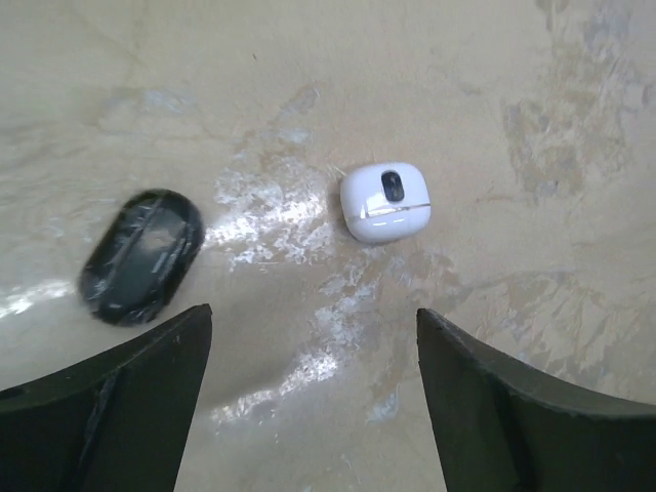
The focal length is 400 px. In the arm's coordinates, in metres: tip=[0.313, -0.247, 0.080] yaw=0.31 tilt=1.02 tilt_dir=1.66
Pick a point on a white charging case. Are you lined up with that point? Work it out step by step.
White charging case: at (376, 219)
Spot straight below the gripper: (271, 312)
Error right in the picture ≈ 0.052 m
Error up in the picture ≈ 0.052 m
Picture right, in the arm's axes = (cos(yaw), sin(yaw)) = (cos(0.31), sin(0.31)) = (0.952, 0.305)
Picture up, in the arm's axes = (-sin(yaw), cos(yaw)) = (-0.305, 0.952)
Move = error right × picture right + error up × picture up = 0.052 × (0.952, 0.305) + 0.052 × (-0.305, 0.952) = (0.034, 0.065) m
New position = tip + move = (0.313, -0.247) + (0.034, 0.065) = (0.347, -0.182) m
Distance to move = √(0.034² + 0.065²) = 0.073 m
Lined up (within 0.02 m)? 0.073 ≥ 0.02, so no
